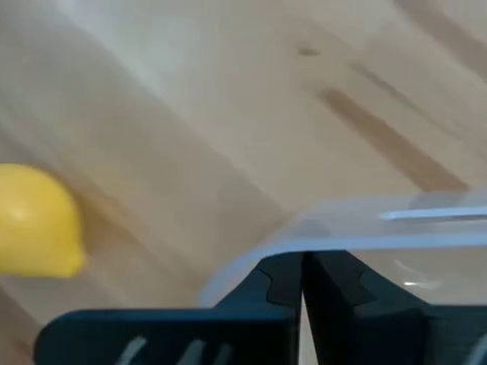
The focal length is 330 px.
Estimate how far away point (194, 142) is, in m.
0.143
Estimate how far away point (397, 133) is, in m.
0.132
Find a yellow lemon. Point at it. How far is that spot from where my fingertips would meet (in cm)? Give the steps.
Where the fingertips would meet: pixel (303, 238), depth ≈ 10.9 cm
Yellow lemon: pixel (9, 212), depth ≈ 12.1 cm
Ahead = object depth − fingertip depth = 12.1 − 10.9 = 1.2 cm
Right of the fingertips ≈ -10.8 cm
Down from the fingertips ≈ -0.7 cm
Distance = √(ahead² + right² + down²) = √(1.2² + (-10.8)² + (-0.7)²) = 10.9 cm
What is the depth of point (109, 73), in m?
0.144
